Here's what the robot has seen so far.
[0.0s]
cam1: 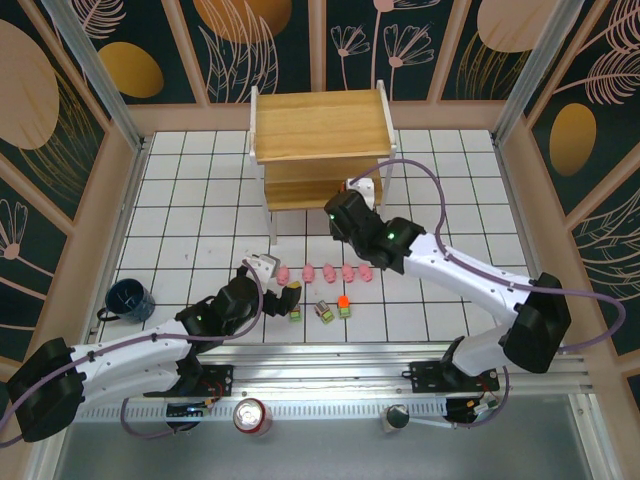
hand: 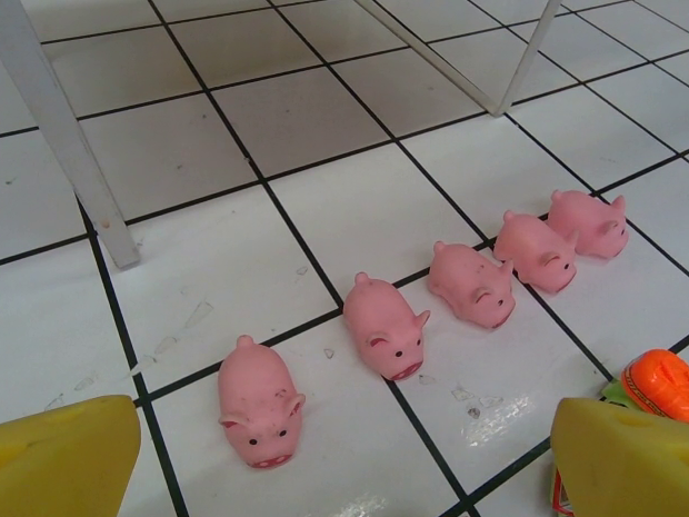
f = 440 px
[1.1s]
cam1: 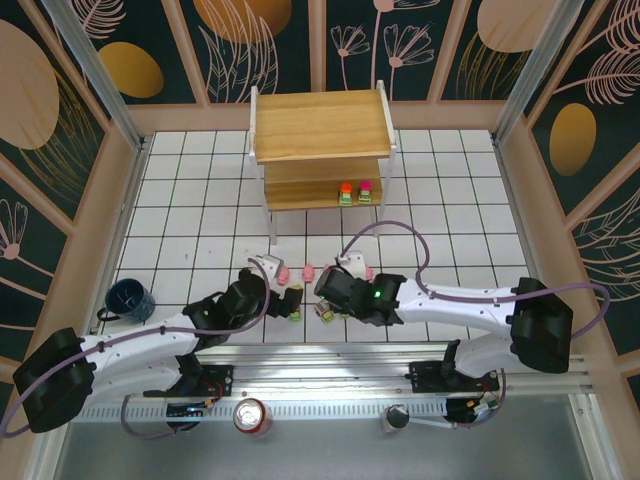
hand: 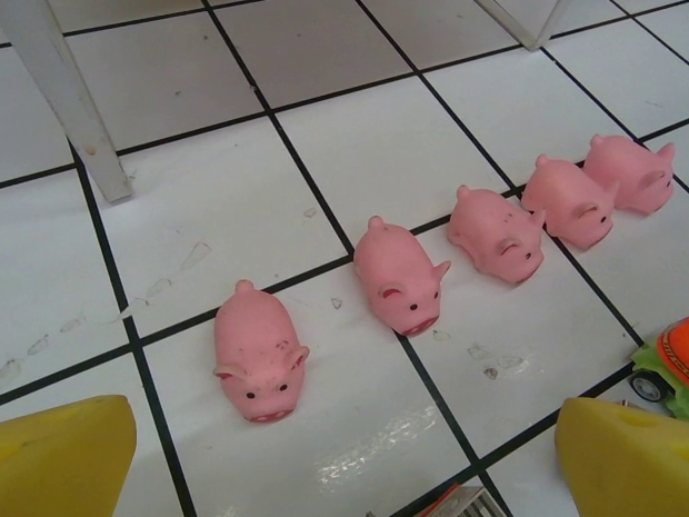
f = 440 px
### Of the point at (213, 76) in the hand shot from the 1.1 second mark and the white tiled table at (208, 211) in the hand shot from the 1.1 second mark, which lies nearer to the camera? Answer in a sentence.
The white tiled table at (208, 211) in the hand shot from the 1.1 second mark is closer.

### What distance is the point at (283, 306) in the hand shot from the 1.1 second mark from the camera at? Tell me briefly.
17.1 cm from the camera.

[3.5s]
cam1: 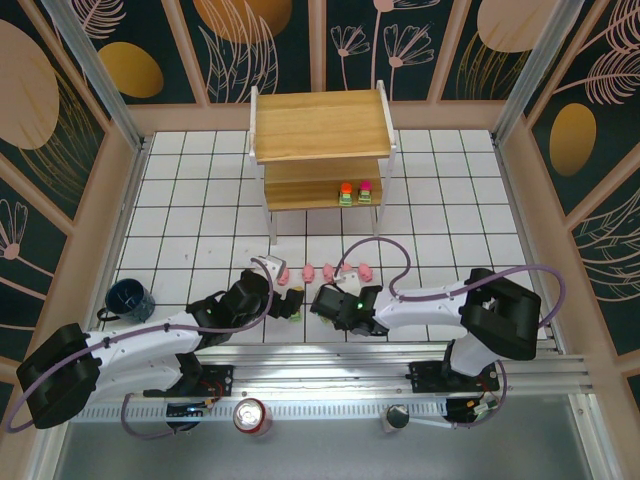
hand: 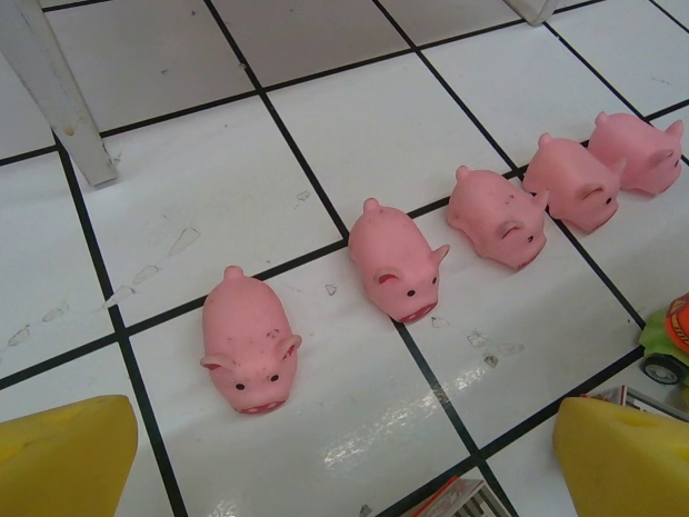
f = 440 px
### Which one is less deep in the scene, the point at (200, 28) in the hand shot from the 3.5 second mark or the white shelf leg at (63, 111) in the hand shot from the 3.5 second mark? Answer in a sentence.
The white shelf leg at (63, 111) in the hand shot from the 3.5 second mark is closest.

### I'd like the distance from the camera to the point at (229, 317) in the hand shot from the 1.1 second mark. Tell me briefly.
Roughly 16.0 cm.

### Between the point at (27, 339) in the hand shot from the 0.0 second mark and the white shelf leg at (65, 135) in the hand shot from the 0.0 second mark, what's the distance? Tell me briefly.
Somewhere around 10.0 cm.

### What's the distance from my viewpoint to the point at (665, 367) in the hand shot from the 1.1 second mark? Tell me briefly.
Estimated at 17.7 cm.

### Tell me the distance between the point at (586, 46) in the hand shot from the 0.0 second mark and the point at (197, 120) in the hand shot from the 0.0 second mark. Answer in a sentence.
I get 37.5 cm.

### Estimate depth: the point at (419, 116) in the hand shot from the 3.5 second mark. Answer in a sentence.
The depth is 23.9 cm.

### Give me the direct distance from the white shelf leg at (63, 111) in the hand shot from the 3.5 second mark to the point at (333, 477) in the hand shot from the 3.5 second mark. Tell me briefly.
Just about 16.2 cm.

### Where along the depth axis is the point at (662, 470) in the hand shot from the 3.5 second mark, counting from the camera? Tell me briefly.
6.5 cm from the camera.

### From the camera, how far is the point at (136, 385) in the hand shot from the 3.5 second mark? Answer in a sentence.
It's about 15.8 cm away.

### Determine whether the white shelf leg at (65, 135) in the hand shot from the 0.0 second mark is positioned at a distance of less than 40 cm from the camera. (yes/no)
yes

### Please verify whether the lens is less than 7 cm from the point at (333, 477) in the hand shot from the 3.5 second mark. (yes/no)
no

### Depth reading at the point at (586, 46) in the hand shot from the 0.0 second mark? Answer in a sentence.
It's roughly 42.5 cm from the lens.

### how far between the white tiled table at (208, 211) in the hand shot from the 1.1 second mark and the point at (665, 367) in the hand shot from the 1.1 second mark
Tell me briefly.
About 20.7 cm apart.

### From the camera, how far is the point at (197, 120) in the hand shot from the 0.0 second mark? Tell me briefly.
29.6 cm from the camera.

